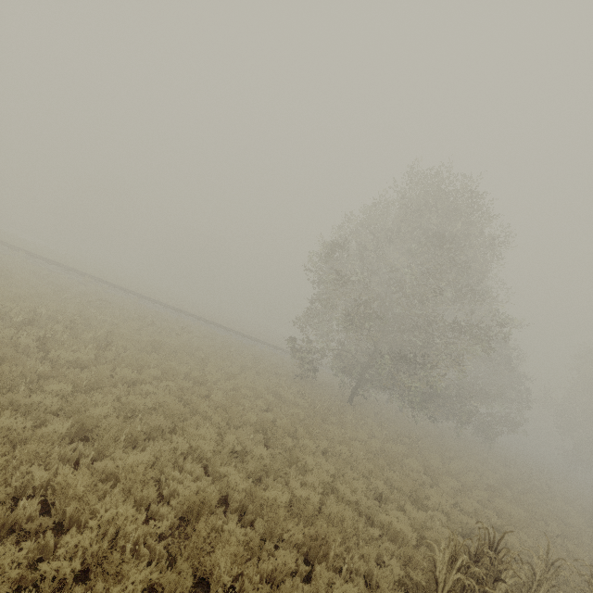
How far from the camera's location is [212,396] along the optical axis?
38.9 feet

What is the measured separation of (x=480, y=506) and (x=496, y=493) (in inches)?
142

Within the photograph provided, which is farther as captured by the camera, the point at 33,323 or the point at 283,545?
the point at 33,323

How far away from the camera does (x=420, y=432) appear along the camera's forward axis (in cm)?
2375

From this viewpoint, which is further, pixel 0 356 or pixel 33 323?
pixel 33 323

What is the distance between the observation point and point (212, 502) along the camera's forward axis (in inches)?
219

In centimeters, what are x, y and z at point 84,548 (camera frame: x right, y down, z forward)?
(-293, 350, 411)

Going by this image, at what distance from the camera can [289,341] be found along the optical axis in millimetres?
23234

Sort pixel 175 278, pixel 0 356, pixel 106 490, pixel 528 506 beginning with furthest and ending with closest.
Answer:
pixel 175 278 > pixel 528 506 > pixel 0 356 > pixel 106 490

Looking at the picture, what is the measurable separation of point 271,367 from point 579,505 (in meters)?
24.6

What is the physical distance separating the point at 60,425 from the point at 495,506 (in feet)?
57.2

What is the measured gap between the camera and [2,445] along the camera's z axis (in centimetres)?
501

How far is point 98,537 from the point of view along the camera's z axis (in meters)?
4.33

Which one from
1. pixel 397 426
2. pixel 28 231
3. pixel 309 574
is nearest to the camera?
pixel 309 574

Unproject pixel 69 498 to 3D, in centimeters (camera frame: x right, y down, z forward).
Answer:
(-355, 315, 464)

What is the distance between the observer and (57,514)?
4.31 m

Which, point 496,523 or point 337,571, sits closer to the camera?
point 337,571

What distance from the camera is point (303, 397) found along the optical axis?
17438mm

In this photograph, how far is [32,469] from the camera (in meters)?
4.81
